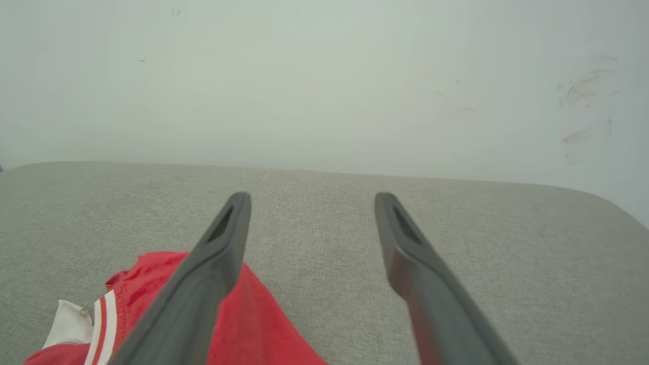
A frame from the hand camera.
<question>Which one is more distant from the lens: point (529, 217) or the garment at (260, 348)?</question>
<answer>point (529, 217)</answer>
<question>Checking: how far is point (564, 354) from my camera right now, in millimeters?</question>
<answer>approx. 250 mm</answer>
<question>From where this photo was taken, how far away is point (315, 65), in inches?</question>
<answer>approx. 23.6 in</answer>
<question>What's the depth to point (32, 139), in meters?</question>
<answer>approx. 0.792 m</answer>
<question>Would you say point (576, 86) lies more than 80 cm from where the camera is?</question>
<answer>no</answer>
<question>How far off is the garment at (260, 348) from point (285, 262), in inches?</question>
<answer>approx. 5.1 in</answer>
